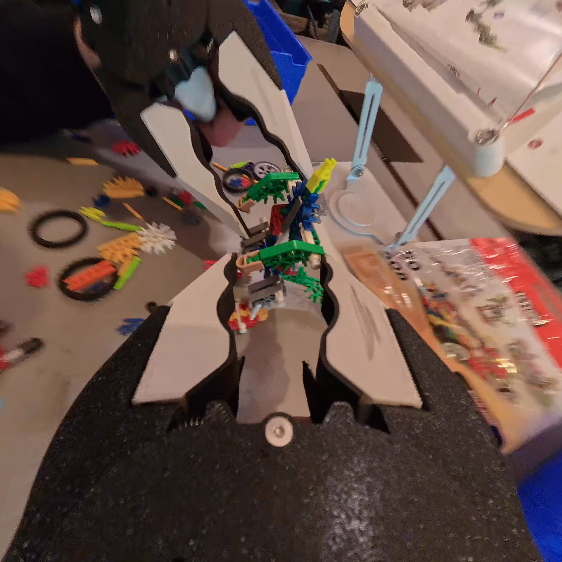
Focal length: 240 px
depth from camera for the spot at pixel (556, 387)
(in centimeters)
27.9cm
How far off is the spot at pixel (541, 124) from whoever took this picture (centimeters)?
15.0cm
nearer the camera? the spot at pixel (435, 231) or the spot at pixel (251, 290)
The spot at pixel (251, 290)
